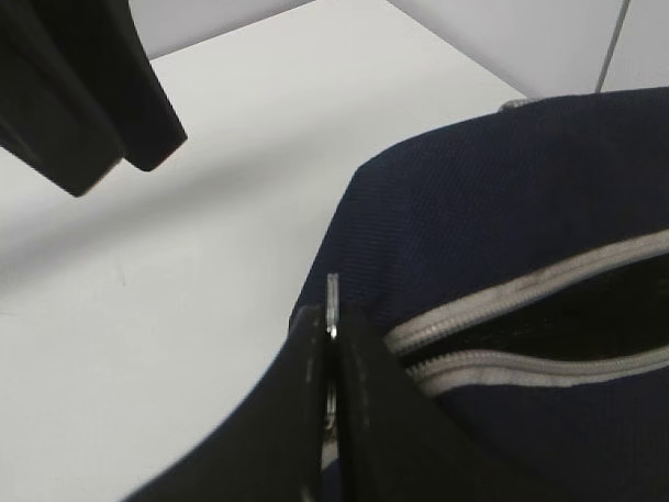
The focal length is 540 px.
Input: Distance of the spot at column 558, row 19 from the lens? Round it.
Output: 47 centimetres
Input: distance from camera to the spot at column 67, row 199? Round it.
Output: 52 centimetres
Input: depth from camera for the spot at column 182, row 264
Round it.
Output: 45 centimetres
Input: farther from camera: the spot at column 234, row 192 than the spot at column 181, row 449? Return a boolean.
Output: True
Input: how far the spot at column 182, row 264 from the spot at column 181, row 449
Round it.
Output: 15 centimetres
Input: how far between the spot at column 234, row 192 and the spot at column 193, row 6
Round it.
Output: 29 centimetres
